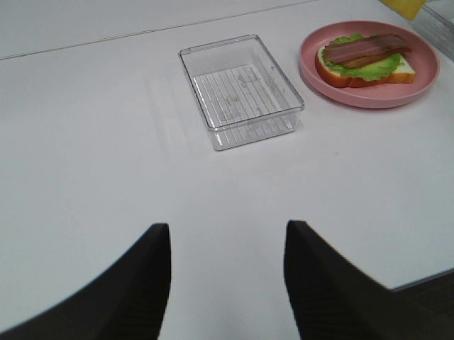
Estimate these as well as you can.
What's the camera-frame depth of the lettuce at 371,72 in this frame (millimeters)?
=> 531
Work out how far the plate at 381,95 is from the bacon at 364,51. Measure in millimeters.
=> 78
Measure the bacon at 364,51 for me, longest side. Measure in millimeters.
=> 130
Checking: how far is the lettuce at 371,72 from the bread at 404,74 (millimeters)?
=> 50
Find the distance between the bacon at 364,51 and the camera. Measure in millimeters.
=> 548
